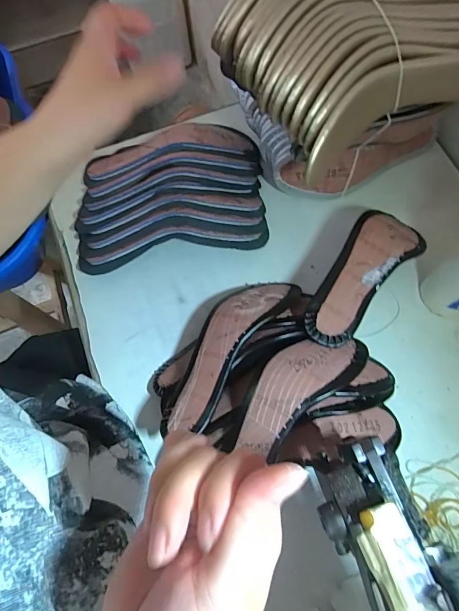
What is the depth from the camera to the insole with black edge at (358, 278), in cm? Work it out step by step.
Opposite edges: (404, 223), (309, 337)
Actual size across the view ≈ 15.3 cm
Size in pixels = √((404 − 309)² + (337 − 223)²) = 148 px
Focal length ≈ 370 px
Depth = focal length × actual size / size in pixels = 370 × 15.3 / 148 = 38.2 cm
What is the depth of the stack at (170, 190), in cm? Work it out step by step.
Opposite edges: (74, 225), (268, 226)
Actual size across the view ≈ 24.4 cm
Size in pixels = √((268 − 74)² + (226 − 225)²) = 194 px
Depth = focal length × actual size / size in pixels = 370 × 24.4 / 194 = 46.5 cm
